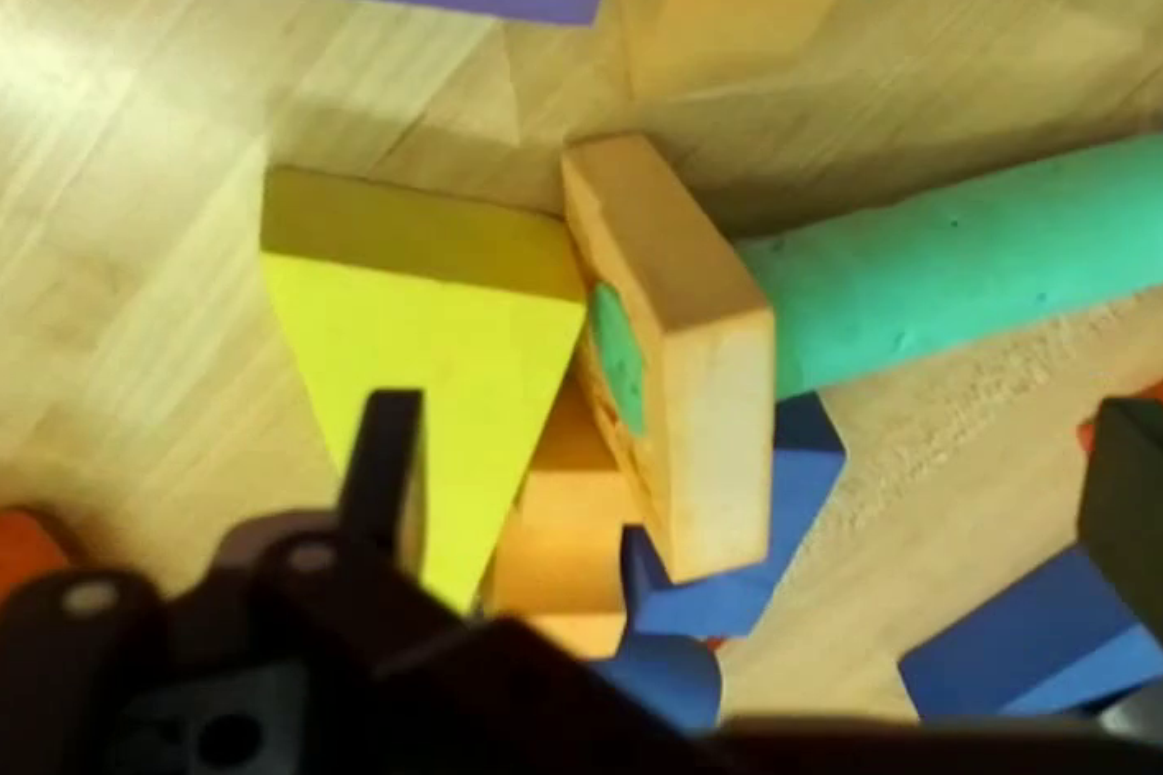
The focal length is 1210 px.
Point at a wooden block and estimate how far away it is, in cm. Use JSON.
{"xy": [719, 403], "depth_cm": 23.9}
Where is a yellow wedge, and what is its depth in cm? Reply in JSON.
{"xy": [423, 316], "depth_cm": 26.7}
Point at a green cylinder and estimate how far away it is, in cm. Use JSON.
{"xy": [989, 245], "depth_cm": 27.5}
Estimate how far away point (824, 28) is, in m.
0.28
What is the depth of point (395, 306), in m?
0.26
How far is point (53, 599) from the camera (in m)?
0.10
